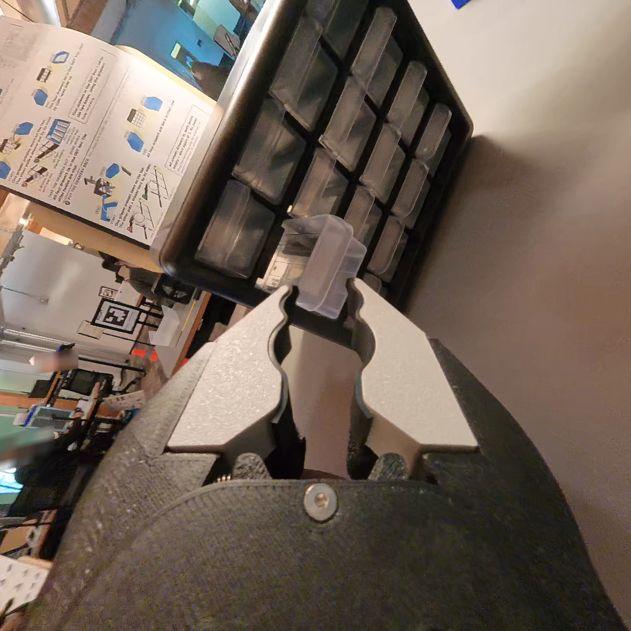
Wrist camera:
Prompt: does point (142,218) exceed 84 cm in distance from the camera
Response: No.

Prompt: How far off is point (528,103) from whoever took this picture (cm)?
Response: About 25.9 cm.

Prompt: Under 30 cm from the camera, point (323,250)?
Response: Yes.

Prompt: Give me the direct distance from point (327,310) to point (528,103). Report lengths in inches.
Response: About 11.7 in.

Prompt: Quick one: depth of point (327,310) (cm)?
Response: About 15.6 cm.

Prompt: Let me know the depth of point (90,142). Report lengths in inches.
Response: About 18.2 in.

